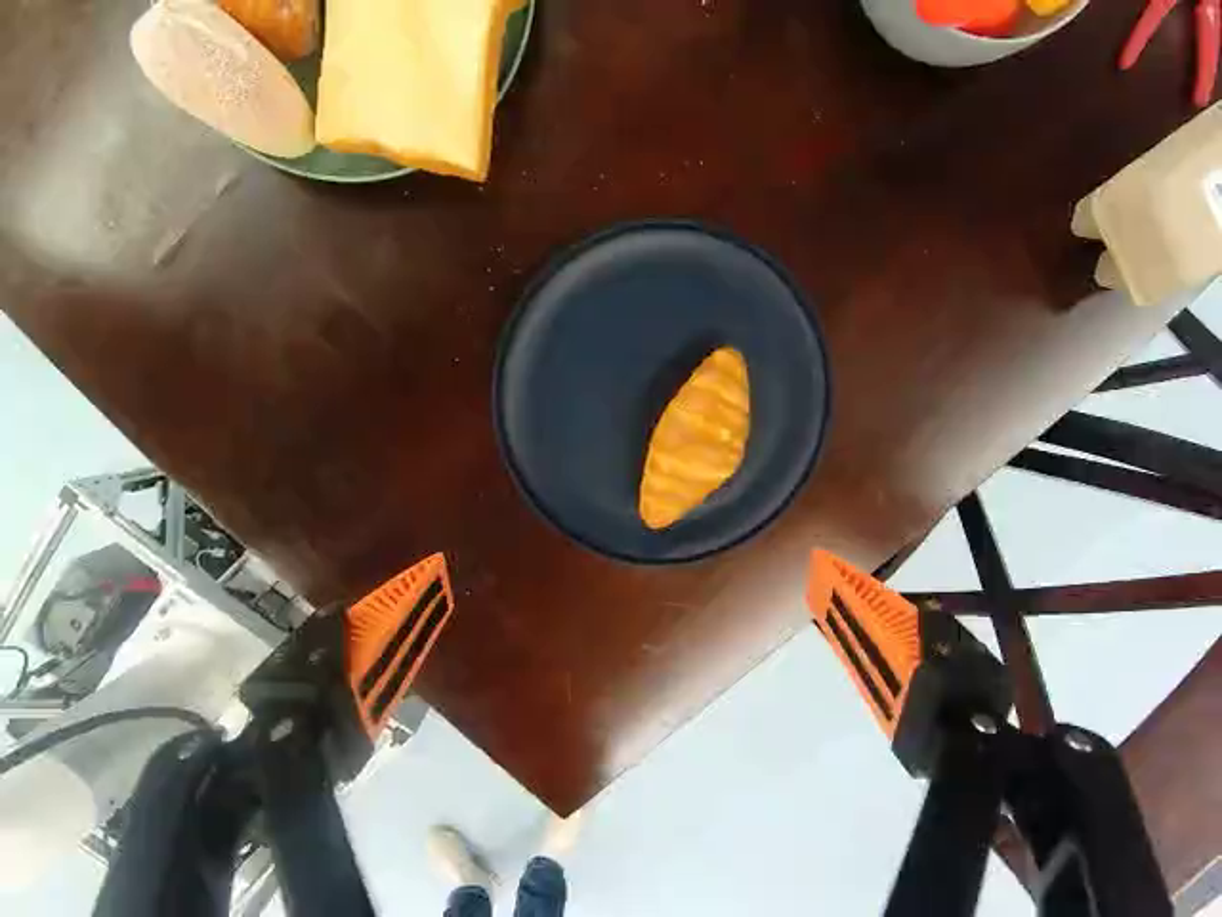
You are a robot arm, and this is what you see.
### Find the distance between the green plate at column 319, row 163 and the camera.
31.0 cm

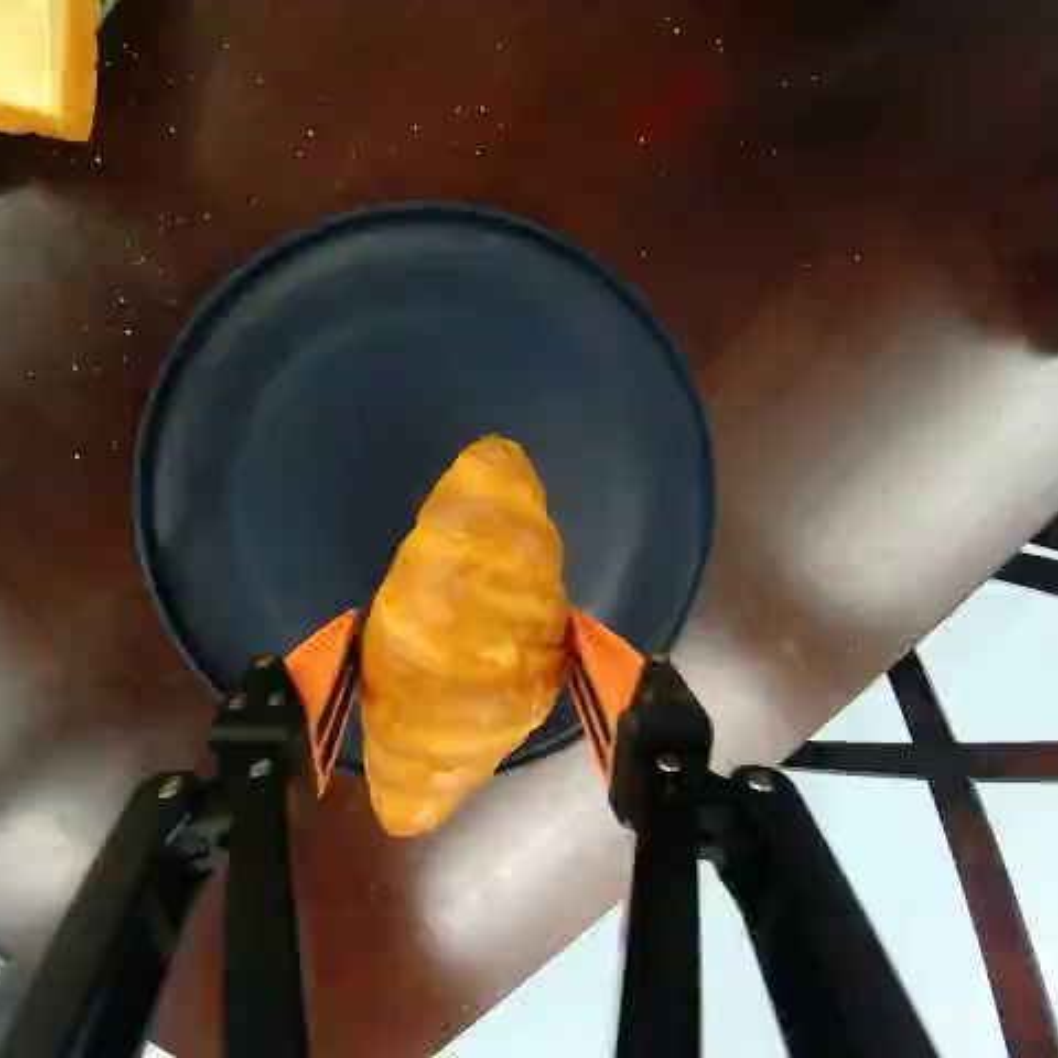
### Find the distance between the round dark blue plate at column 400, row 331 and the camera.
22.9 cm

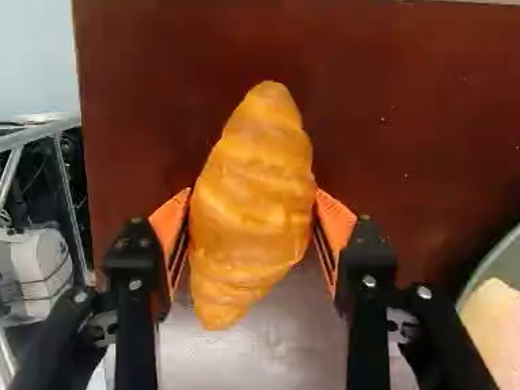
### Find the distance between the croissant at column 253, row 199 and the camera.
15.6 cm

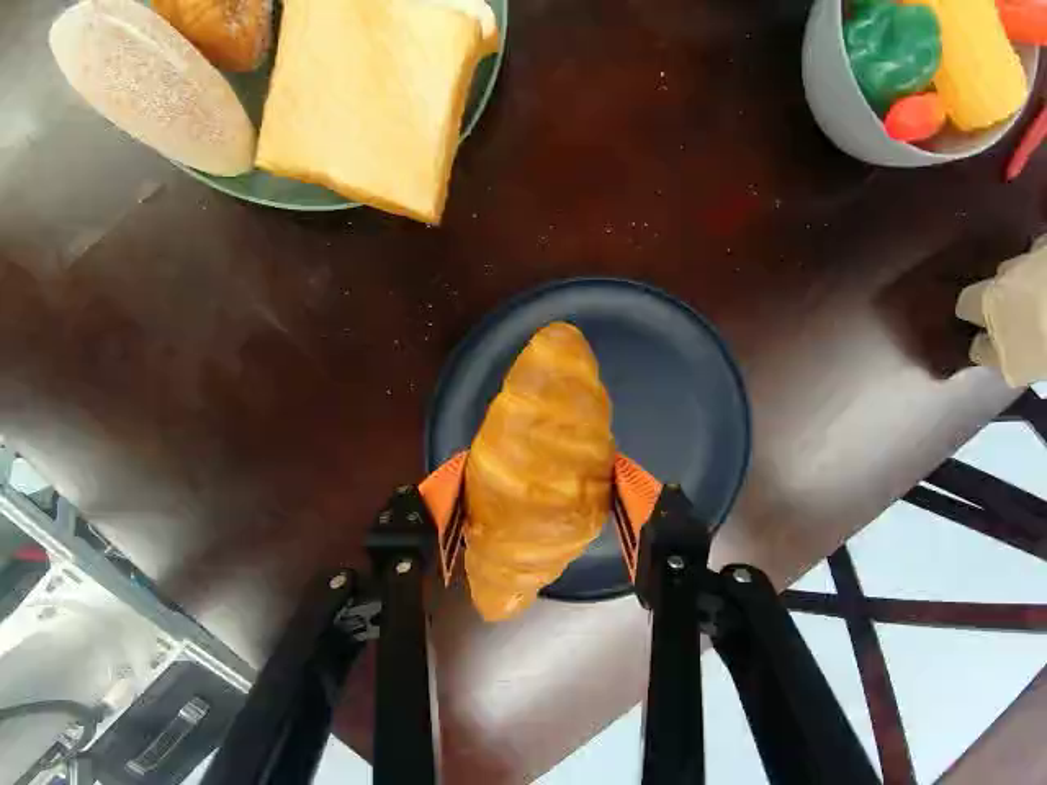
### Find the distance between the round dark blue plate at column 671, row 376 and the camera.
31.2 cm

